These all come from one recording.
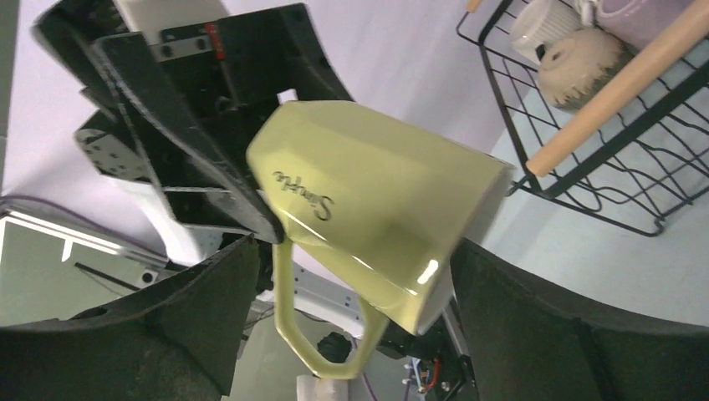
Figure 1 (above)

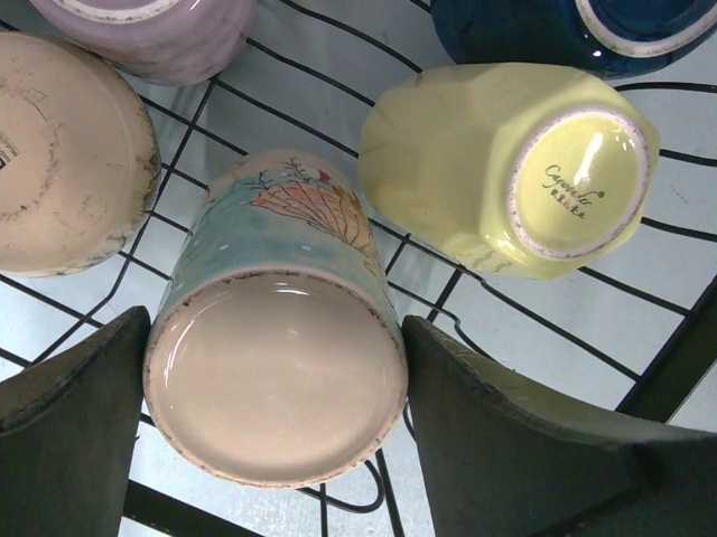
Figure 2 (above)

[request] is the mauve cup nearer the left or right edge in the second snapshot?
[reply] Left.
